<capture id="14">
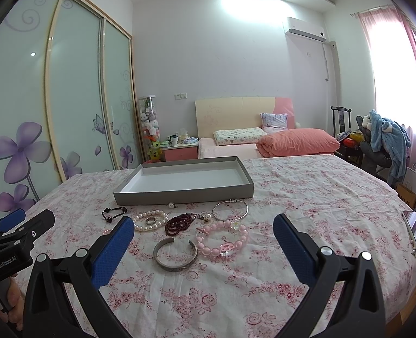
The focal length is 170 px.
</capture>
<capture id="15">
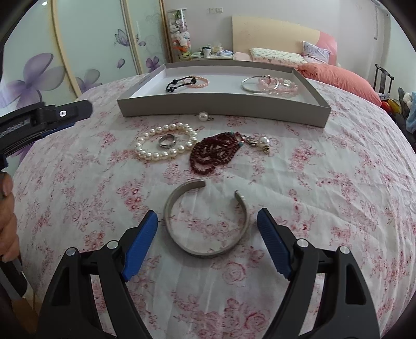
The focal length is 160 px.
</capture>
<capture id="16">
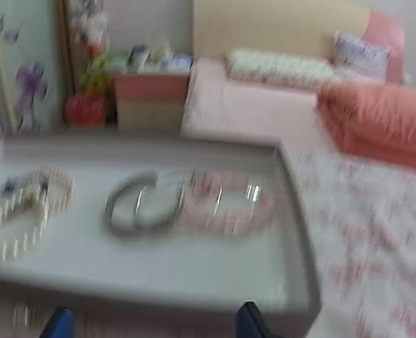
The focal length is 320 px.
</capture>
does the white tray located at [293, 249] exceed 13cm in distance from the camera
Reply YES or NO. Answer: YES
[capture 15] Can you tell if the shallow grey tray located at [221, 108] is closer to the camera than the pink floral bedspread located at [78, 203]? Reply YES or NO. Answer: NO
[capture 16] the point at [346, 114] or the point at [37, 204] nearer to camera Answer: the point at [37, 204]
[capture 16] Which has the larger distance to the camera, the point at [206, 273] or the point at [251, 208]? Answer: the point at [251, 208]
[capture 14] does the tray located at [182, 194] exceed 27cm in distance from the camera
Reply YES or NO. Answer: YES
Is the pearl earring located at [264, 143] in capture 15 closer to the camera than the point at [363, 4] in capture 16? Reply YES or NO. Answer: YES
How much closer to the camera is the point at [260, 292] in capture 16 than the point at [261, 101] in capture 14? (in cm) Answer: 198.8cm
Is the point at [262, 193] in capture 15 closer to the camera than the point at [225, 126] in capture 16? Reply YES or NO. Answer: YES
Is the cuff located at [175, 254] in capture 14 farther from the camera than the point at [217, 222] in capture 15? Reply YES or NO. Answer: YES
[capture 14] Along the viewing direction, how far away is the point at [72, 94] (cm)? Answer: 90.5cm
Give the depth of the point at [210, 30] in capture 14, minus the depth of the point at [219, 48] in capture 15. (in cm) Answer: 25.3cm
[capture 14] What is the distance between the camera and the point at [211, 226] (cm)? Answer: 28.1cm
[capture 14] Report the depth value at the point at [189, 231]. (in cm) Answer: 27.4cm
